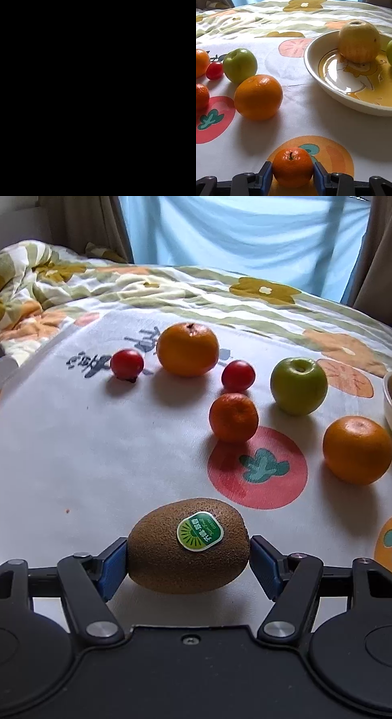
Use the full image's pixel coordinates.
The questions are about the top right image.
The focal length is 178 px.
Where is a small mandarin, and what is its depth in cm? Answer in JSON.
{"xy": [292, 167], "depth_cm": 12.5}
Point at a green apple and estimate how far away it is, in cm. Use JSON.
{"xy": [240, 65], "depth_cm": 23.3}
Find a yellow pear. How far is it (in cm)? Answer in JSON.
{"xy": [359, 41], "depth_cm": 22.3}
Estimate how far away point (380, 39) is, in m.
0.266
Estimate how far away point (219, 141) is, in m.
0.204
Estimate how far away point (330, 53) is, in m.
0.276
